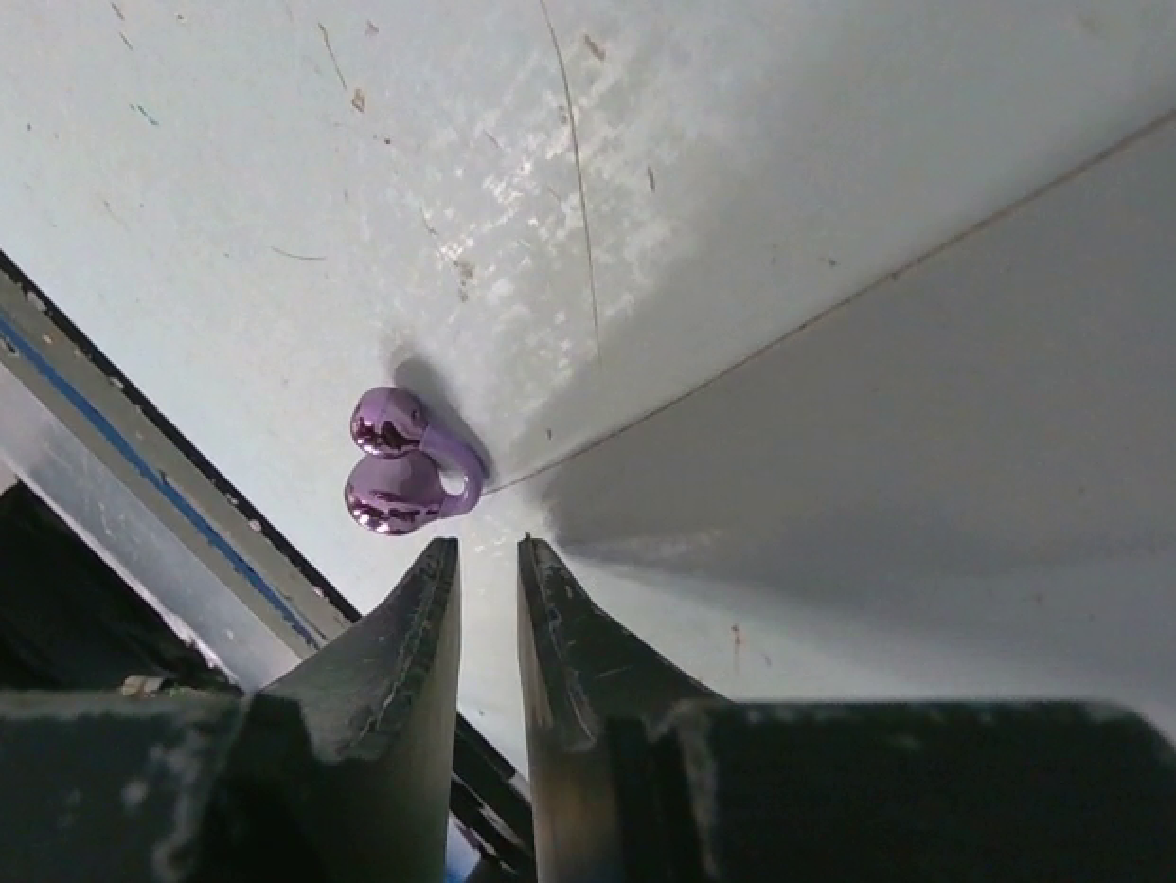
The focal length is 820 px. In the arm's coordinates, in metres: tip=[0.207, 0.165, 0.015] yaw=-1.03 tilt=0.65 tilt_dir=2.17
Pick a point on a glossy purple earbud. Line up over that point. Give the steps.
Glossy purple earbud: pixel (398, 497)
Going straight down, the gripper lands at: (514, 522)
Error right in the image ≈ -0.018 m
Error up in the image ≈ 0.006 m
Image right, in the arm's axes = (cos(yaw), sin(yaw)) = (cos(-1.03), sin(-1.03)) = (0.515, -0.857)
Image up, in the arm's axes = (-sin(yaw), cos(yaw)) = (0.857, 0.515)
Move = error right * image right + error up * image up = -0.018 * (0.515, -0.857) + 0.006 * (0.857, 0.515) = (-0.004, 0.019) m
Target = tip + move = (0.207, 0.165) + (-0.004, 0.019) = (0.203, 0.184) m
Distance to move = sqrt((-0.004)^2 + 0.019^2) = 0.019 m
Lined up before moving (within 0.02 m)? 0.019 < 0.02, so yes
